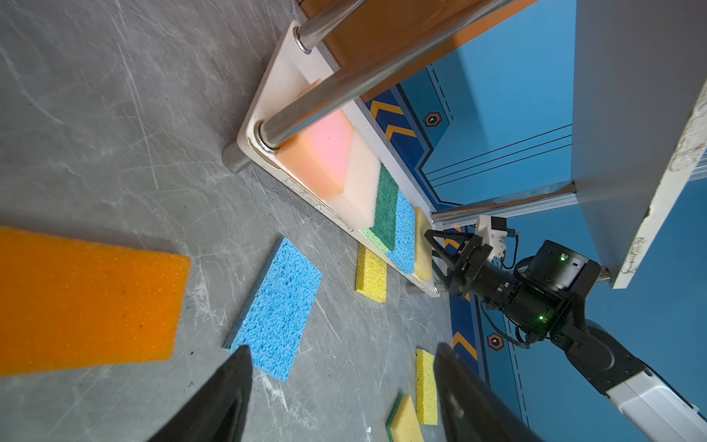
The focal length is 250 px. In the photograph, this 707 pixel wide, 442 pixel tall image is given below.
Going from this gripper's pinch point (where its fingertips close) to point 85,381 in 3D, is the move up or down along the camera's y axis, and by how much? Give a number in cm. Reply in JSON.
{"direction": "down", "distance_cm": 4.6}

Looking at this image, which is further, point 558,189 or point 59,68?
point 558,189

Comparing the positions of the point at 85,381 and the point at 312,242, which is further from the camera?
the point at 312,242

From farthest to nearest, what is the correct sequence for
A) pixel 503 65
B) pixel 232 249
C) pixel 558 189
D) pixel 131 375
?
pixel 503 65 > pixel 558 189 > pixel 232 249 > pixel 131 375

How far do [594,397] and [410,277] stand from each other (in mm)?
594

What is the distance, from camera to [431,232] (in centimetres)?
44.1

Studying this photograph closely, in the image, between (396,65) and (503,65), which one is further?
(503,65)

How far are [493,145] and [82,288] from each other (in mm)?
833

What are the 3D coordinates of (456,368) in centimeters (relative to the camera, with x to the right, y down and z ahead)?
(3.6, 4.5, 7.9)

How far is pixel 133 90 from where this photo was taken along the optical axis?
20.9cm

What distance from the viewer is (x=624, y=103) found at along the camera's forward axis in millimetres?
218

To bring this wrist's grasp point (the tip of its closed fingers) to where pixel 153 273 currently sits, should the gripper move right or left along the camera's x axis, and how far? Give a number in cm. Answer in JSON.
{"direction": "left", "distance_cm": 13.7}

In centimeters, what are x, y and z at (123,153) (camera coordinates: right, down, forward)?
(-17.4, -4.7, 19.5)

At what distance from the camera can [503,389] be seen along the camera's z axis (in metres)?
0.69

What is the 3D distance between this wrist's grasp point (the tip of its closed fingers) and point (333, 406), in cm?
28.4

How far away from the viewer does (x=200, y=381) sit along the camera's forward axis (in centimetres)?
20.4

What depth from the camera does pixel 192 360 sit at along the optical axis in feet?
0.67

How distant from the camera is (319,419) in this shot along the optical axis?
0.967 ft

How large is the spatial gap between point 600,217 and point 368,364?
0.40 m

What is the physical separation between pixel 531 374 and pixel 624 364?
0.48 metres

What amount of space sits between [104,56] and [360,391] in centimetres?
45.1

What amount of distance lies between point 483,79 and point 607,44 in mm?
372

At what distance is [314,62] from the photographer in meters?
0.33

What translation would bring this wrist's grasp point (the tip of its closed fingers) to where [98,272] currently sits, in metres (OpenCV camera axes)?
(-0.154, -0.018, 0.062)

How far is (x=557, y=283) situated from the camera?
0.34 meters

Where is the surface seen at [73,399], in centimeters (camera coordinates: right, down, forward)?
(-16.5, 10.4, 15.1)

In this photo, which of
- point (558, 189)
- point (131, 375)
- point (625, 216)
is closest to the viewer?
point (131, 375)
